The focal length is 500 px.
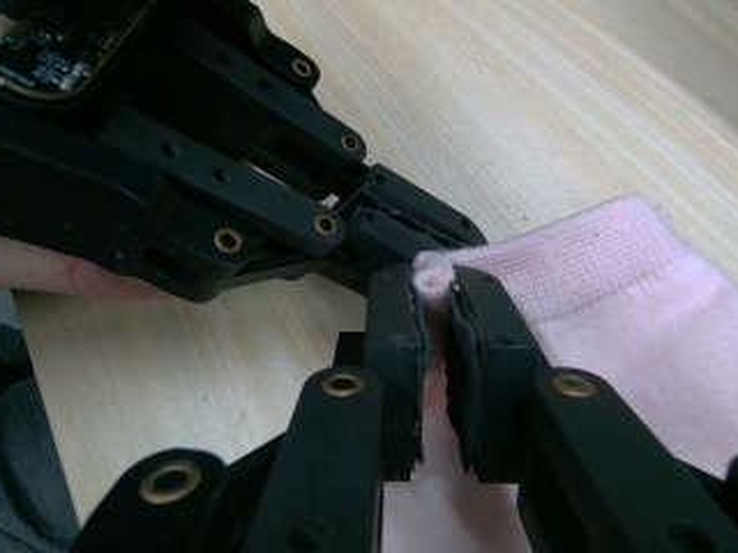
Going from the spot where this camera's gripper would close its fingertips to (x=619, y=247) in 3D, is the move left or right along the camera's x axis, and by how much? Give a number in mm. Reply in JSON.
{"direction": "right", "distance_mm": 35}

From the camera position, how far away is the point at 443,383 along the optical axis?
95 millimetres

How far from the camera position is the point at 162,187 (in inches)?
3.58

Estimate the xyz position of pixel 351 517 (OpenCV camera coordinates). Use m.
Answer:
(-0.002, 0.023, 0.047)

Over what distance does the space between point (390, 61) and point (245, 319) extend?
0.359 feet

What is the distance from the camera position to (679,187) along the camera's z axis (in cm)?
15.1

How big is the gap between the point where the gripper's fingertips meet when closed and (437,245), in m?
0.019

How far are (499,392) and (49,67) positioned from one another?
8.9 cm

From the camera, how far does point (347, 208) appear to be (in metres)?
0.121

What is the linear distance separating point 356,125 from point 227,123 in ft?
0.228

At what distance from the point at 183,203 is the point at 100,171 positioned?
0.015 metres

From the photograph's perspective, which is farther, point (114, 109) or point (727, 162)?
point (727, 162)

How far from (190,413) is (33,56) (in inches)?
3.88

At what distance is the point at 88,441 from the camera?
0.148 m

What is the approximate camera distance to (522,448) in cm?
7.2

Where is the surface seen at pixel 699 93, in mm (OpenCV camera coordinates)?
(111, -61, 163)

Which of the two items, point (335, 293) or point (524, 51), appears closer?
point (335, 293)

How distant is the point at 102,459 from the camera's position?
0.145 m

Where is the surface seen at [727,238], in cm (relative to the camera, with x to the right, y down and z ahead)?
(10.5, -1.1, 14.3)

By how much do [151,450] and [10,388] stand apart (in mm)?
132

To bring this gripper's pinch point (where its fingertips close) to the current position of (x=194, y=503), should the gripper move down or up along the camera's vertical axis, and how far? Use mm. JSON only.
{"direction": "down", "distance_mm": 17}

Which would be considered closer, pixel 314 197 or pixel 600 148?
pixel 314 197

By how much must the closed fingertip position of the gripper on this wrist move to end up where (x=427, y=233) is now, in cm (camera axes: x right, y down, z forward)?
(0.2, -1.7, 1.2)

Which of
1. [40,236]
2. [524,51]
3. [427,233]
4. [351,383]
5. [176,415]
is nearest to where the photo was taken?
[351,383]

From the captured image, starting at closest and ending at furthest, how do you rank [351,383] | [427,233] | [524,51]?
[351,383] < [427,233] < [524,51]

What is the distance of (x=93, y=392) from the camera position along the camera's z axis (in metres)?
0.153

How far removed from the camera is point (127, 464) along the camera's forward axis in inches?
5.66
